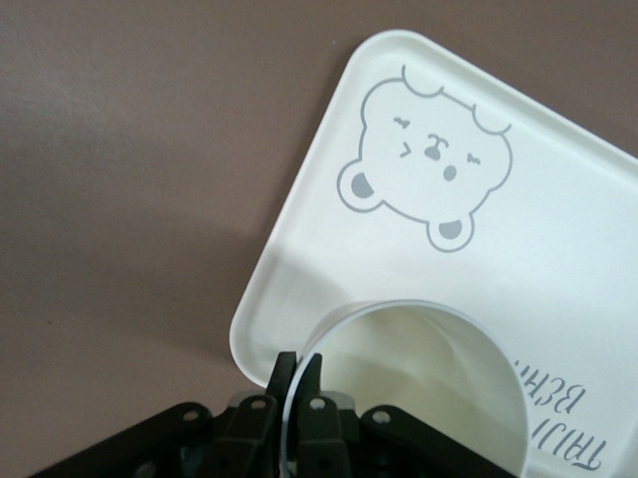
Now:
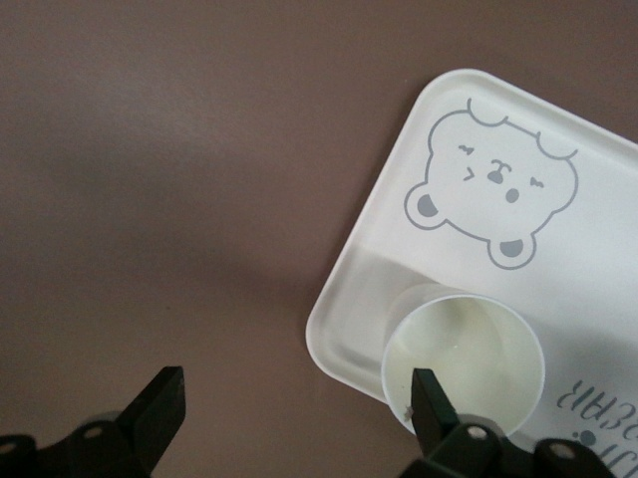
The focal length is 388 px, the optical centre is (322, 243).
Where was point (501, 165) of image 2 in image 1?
[438, 140]
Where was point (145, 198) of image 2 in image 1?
[5, 183]
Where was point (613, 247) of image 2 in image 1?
[545, 224]
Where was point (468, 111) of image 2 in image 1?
[402, 79]
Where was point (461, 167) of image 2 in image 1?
[397, 142]
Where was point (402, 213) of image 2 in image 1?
[334, 195]
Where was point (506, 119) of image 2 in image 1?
[442, 89]
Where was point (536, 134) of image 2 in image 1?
[472, 107]
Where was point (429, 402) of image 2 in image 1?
on the gripper
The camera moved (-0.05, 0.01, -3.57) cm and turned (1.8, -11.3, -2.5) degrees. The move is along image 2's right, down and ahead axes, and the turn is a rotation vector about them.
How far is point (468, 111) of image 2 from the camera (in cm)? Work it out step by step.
In image 1: (402, 79)
Lens distortion: small
Corrected for the turn = (402, 79) rotated by (-1.8, 11.3, 2.5) degrees = (492, 89)
Shift in x = 492 - 468 = 24 px
Pixels from centre = 492 - 322 = 170 px
Depth = (focal length * move right - pixels from centre * move ahead) / shift = (388 * (-0.05) - 170 * (-3.57)) / 24 = (-19.4 - (-606.9)) / 24 = 587.5 / 24 = 24.5 cm
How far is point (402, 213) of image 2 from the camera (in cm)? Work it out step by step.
In image 1: (334, 195)
Lens distortion: small
Corrected for the turn = (334, 195) rotated by (-1.8, 11.3, 2.5) degrees = (414, 209)
Shift in x = 414 - 402 = 12 px
Pixels from centre = 414 - 322 = 92 px
Depth = (focal length * move right - pixels from centre * move ahead) / shift = (388 * (-0.05) - 92 * (-3.57)) / 12 = (-19.4 - (-328.44)) / 12 = 309.04 / 12 = 25.8 cm
